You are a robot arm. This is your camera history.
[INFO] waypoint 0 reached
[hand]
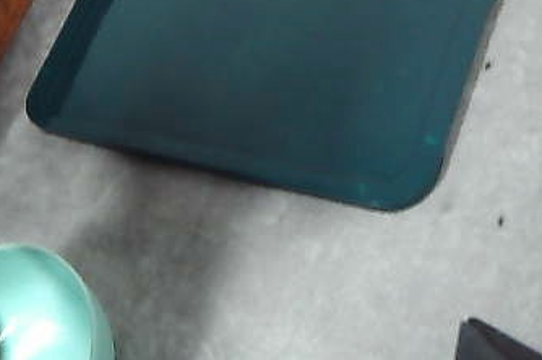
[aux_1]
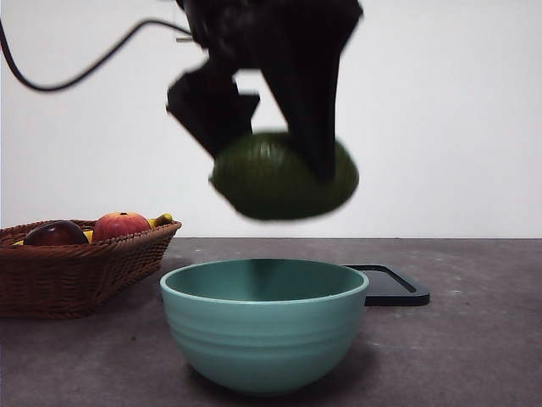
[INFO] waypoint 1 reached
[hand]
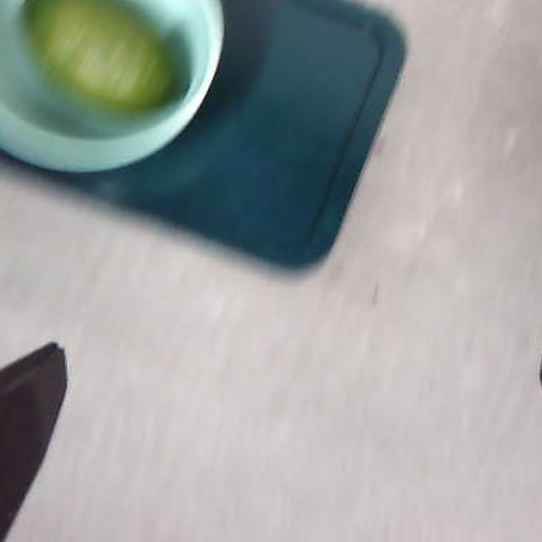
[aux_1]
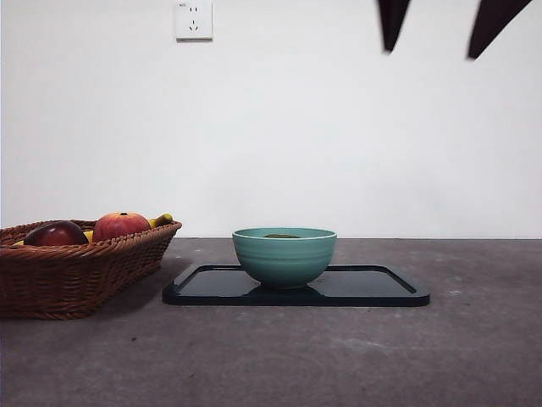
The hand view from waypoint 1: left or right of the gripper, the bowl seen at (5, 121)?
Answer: left
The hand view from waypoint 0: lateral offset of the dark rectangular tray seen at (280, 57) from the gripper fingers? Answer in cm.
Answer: 5.3 centimetres to the right
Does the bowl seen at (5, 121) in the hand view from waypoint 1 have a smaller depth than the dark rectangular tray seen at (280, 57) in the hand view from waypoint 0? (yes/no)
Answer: yes
